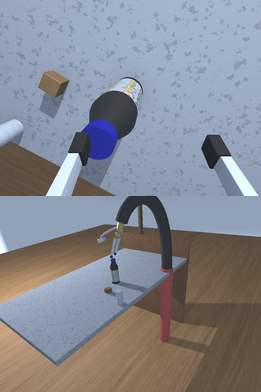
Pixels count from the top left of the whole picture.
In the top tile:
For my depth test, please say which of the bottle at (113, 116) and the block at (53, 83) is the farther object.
The block, I'd say.
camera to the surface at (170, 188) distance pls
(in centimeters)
Somewhere near 32.8 cm.
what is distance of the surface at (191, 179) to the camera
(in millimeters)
314 mm or so.
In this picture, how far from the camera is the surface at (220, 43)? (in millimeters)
Around 235 mm.
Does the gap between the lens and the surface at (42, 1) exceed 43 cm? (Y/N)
N
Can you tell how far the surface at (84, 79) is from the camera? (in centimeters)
Around 28.3 cm.
